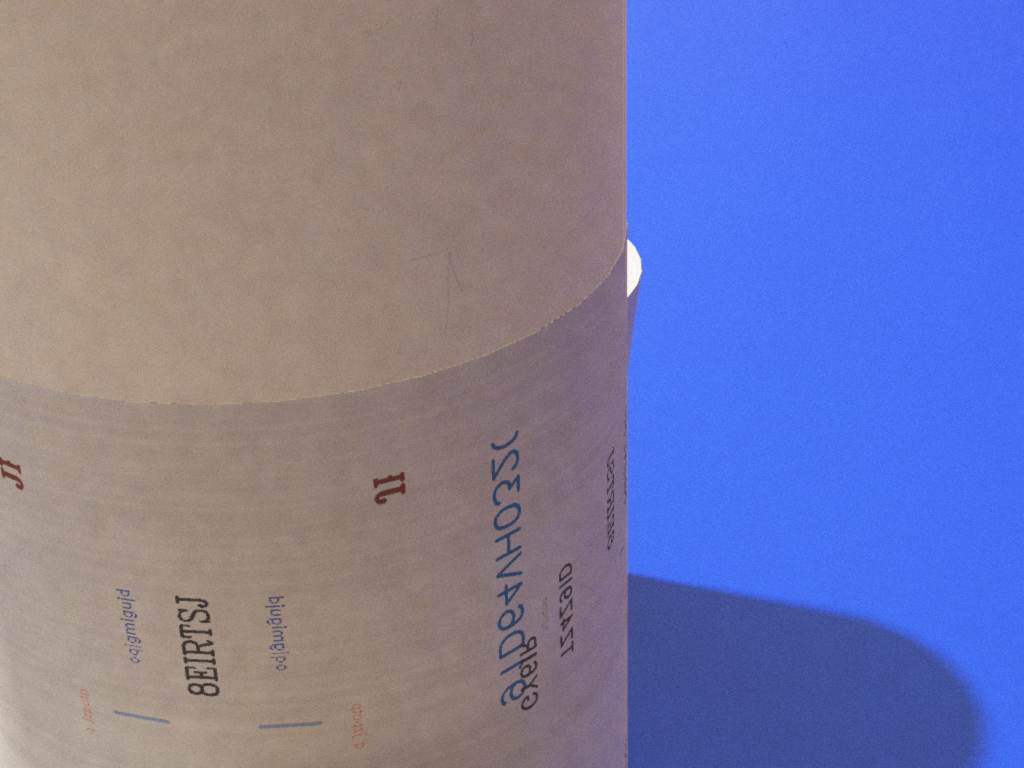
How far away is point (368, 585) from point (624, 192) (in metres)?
0.06

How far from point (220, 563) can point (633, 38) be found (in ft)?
1.92

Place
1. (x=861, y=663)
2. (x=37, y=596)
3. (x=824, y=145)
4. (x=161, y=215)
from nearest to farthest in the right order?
(x=161, y=215), (x=37, y=596), (x=861, y=663), (x=824, y=145)

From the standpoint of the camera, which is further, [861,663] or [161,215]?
[861,663]

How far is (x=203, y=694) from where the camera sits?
219 millimetres

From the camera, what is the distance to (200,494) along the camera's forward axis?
0.21m

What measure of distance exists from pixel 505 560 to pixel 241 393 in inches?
1.58

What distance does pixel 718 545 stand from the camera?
0.45 meters

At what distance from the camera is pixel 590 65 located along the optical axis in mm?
208

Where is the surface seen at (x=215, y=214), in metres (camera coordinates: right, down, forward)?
(-0.029, -0.017, 0.190)

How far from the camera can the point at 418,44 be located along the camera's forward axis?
0.19 metres

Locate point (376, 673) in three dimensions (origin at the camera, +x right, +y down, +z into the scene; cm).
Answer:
(-1.5, 3.3, 22.0)

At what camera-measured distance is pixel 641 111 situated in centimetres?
69.7

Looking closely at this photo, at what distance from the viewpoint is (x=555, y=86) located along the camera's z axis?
202mm

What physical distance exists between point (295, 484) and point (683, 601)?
0.24 metres

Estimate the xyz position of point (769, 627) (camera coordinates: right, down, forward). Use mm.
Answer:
(56, 53, 423)

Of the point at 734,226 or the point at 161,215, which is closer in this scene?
the point at 161,215

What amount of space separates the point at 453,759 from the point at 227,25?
0.09 m

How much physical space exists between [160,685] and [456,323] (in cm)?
5.5

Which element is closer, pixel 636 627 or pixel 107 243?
pixel 107 243

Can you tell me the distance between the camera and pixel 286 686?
8.59 inches

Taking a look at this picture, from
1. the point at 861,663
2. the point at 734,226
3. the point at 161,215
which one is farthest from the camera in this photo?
the point at 734,226

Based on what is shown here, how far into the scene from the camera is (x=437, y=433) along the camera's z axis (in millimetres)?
209
